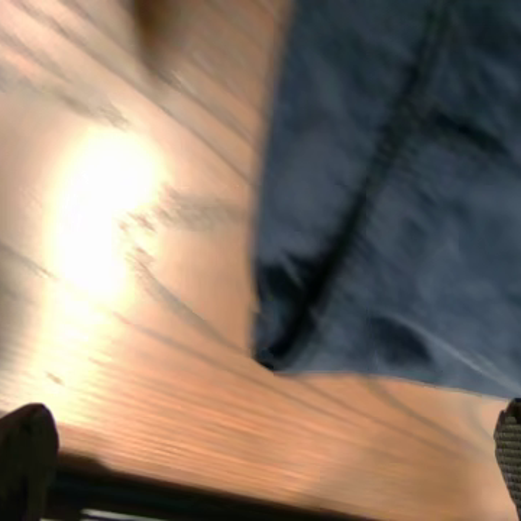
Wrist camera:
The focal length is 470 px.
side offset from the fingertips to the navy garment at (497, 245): 8.4 cm right
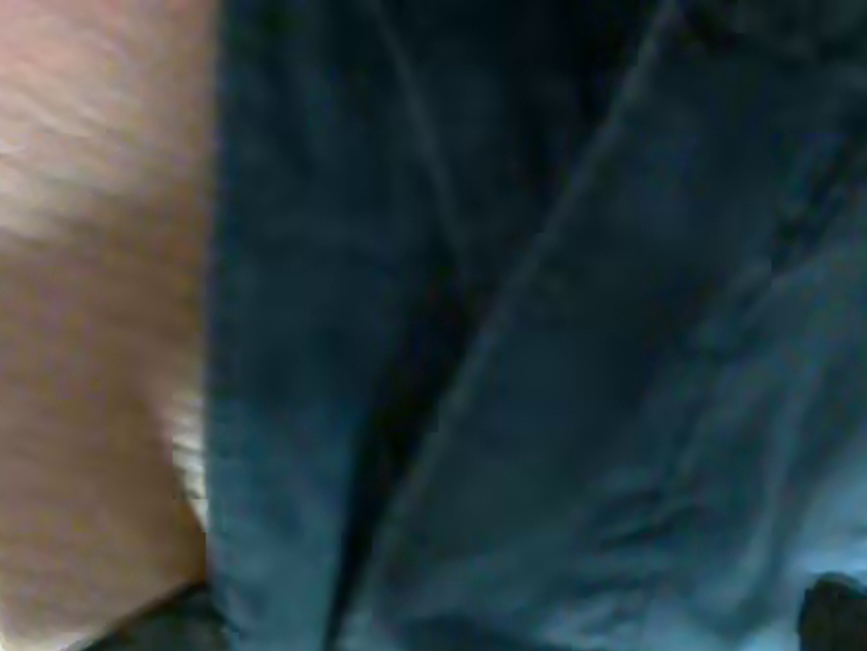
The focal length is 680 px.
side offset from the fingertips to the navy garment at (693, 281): 3.0 cm right
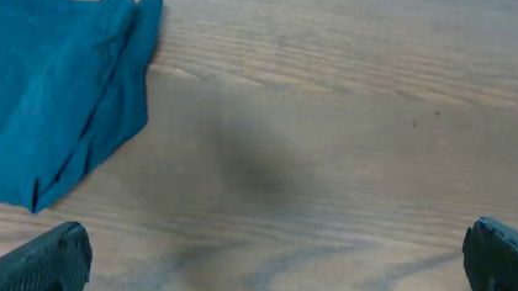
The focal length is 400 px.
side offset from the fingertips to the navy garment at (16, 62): 27.2 cm left
